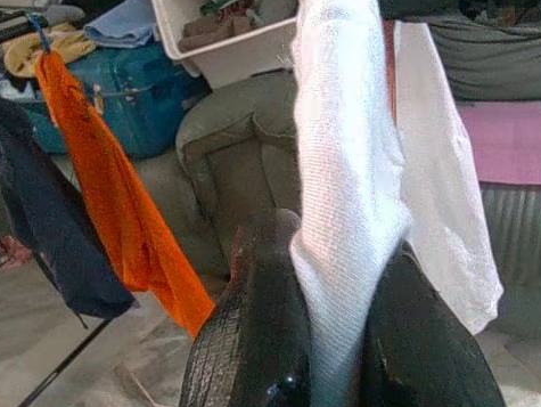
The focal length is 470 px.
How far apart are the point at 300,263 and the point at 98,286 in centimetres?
73.3

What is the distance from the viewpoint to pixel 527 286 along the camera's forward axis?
0.805 meters

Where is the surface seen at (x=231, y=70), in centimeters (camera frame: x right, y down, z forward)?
(-9.0, -31.2, 108.3)

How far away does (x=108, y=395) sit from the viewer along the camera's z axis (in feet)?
3.520

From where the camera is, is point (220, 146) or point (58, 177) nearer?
point (58, 177)

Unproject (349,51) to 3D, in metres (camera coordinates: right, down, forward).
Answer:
(0.013, -0.026, 0.078)

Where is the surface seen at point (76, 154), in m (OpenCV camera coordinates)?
(-0.318, -0.080, 0.765)

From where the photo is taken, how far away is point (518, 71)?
3.437ft

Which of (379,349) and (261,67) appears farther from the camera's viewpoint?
(261,67)

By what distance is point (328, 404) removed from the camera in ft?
0.205

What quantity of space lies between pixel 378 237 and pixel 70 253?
72.2cm

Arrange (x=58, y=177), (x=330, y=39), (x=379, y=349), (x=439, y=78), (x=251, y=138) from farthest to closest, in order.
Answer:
(x=251, y=138) > (x=58, y=177) > (x=439, y=78) > (x=330, y=39) > (x=379, y=349)

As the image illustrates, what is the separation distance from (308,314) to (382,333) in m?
0.010

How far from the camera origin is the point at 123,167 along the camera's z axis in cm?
74.4

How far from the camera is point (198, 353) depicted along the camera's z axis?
62mm

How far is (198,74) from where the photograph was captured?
1.122 metres

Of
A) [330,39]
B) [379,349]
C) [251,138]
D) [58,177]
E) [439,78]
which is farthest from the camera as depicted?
[251,138]

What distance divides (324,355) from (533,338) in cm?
103.8

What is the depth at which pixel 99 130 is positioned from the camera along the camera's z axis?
2.423ft

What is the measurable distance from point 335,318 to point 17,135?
70.8 cm

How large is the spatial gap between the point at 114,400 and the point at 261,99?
2.478 feet

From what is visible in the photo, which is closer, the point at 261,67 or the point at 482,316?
the point at 482,316

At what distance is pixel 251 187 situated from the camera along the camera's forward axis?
101.2 centimetres
